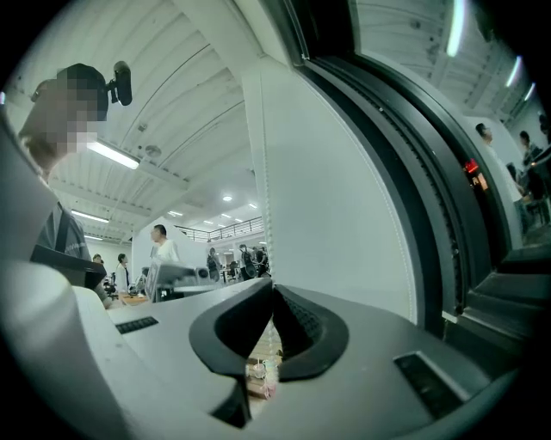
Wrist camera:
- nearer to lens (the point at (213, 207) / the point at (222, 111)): point at (222, 111)
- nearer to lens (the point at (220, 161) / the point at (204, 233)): point at (220, 161)
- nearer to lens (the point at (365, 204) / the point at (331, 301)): point at (331, 301)
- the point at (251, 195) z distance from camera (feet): 11.4
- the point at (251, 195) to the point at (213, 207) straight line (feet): 4.0
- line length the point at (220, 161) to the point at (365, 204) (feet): 7.2
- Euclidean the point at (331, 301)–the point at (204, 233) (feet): 16.1
